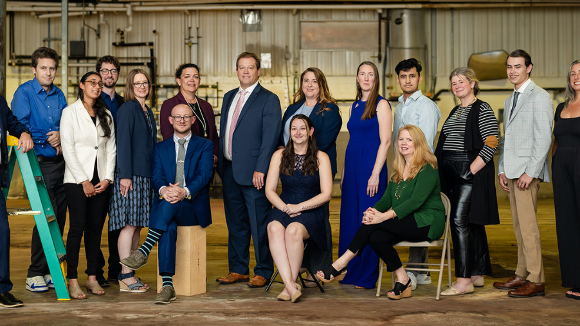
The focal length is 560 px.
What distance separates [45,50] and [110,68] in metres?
0.46

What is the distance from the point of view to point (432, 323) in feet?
9.76

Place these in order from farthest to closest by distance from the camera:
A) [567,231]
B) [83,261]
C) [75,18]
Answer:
[75,18] → [83,261] → [567,231]

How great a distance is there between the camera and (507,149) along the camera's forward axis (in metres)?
3.81

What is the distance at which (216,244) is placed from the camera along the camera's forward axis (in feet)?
21.0

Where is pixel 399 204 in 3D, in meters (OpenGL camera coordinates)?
(0.72, -0.27, -3.64)

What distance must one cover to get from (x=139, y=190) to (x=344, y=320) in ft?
5.52

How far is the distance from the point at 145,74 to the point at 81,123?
584 mm

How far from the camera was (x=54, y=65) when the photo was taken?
12.4 feet

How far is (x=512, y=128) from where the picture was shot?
12.5 ft

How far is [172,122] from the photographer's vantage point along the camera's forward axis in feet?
12.6

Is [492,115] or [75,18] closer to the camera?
[492,115]

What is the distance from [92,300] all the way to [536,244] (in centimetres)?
292

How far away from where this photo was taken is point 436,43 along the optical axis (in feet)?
41.1

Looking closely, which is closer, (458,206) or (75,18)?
(458,206)

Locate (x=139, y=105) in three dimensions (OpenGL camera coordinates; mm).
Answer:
(-1053, 400, -3884)

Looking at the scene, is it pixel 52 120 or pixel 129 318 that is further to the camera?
pixel 52 120

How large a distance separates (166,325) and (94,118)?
1.55 meters

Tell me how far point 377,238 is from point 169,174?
1.46 metres

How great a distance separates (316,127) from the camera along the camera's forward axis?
405 centimetres

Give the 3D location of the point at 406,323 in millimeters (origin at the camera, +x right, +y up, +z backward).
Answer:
(619, -854, -2957)

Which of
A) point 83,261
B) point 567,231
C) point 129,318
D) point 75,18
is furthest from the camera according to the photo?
point 75,18

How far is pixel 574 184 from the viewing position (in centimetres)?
364
